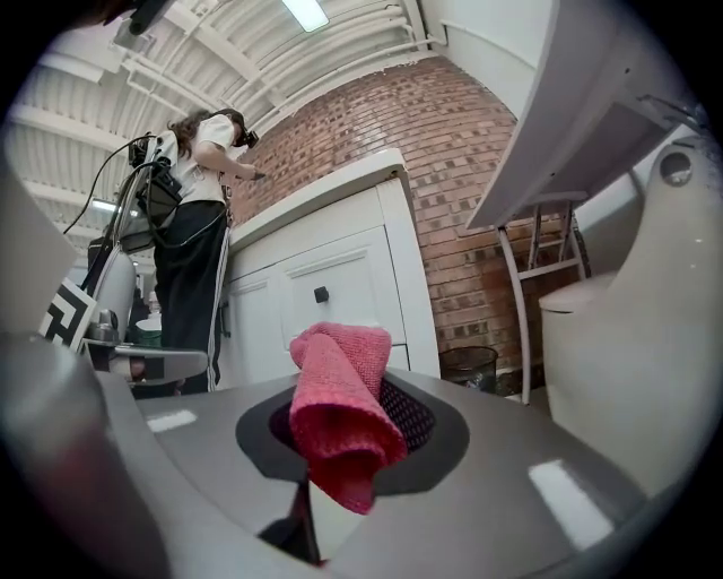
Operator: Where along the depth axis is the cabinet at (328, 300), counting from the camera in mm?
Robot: 358 mm
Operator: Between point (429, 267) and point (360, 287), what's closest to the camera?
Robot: point (360, 287)
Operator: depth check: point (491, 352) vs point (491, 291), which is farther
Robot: point (491, 291)
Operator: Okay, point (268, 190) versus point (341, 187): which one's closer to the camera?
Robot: point (341, 187)
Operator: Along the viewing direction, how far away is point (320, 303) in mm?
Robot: 366 mm
